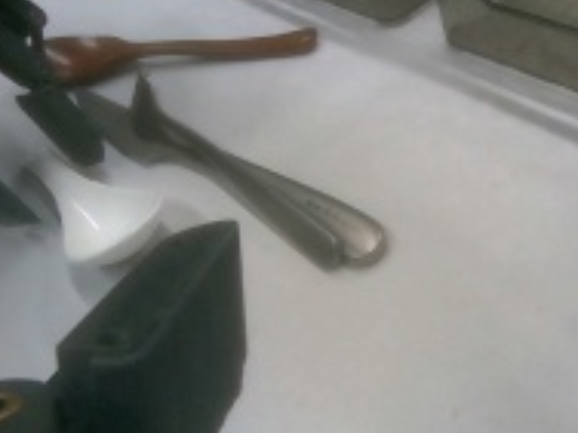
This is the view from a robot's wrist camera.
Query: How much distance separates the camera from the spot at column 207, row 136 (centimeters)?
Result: Its depth is about 32.7 centimeters.
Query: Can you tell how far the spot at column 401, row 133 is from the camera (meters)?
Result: About 0.282 meters from the camera.
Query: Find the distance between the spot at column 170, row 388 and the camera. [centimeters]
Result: About 7.4 centimeters from the camera.
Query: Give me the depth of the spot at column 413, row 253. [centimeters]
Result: 23.4 centimeters, roughly.
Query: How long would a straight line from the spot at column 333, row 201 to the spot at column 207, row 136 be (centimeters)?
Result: The distance is about 9.1 centimeters.
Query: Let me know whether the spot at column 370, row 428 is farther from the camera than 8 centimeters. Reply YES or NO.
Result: YES.
